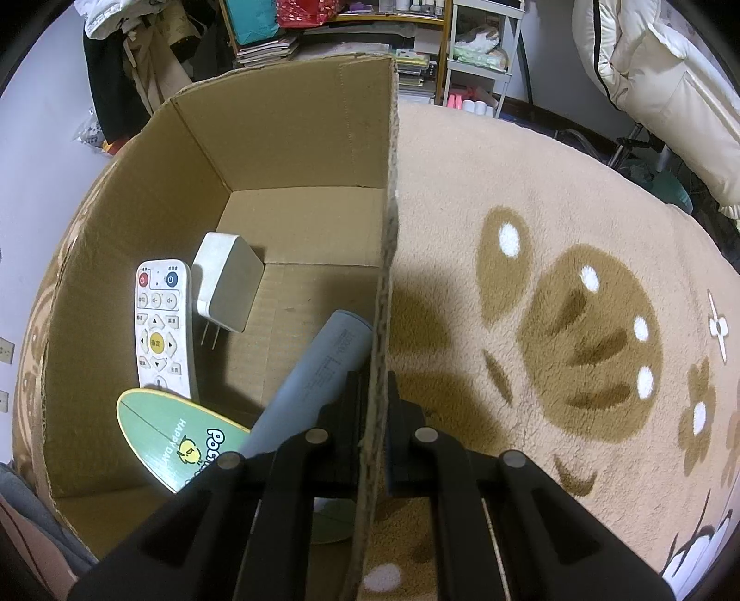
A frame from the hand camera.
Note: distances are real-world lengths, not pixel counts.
Distance (the spot at 510,371, the spot at 317,432): 13.3 cm
Distance (the cardboard box @ 296,153, the spot at 529,326): 19.8 cm
Distance (the blanket @ 555,231, the spot at 201,424): 28.3 cm
Distance (the spot at 186,120, the spot at 343,161): 11.9 cm
the cardboard box @ 296,153 depth from viewpoint: 17.3 cm
